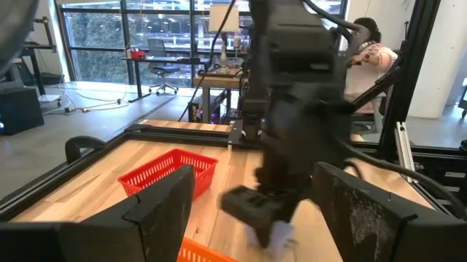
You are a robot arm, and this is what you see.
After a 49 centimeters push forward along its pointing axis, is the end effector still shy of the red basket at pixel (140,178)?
No
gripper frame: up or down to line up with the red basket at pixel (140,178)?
Down
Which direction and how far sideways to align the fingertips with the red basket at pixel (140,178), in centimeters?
Left: 18.6 centimeters
